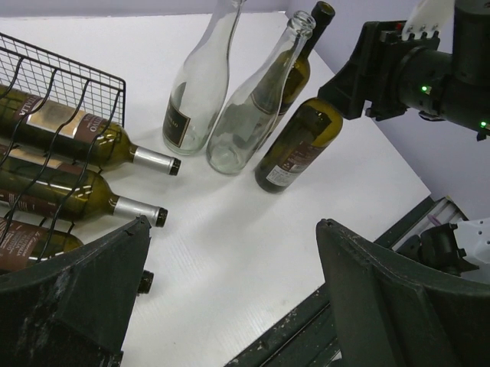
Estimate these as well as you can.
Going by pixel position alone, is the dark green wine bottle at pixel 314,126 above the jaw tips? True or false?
True.
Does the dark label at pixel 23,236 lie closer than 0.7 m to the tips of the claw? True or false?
true
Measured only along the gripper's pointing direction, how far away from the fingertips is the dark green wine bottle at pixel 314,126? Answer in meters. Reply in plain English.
Counting only the direction the gripper points, the dark green wine bottle at pixel 314,126 is ahead of the jaw tips by 0.264 m.
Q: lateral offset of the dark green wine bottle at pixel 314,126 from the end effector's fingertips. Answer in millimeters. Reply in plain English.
Taken left-right from the claw, the dark green wine bottle at pixel 314,126 is located 104 mm to the right.
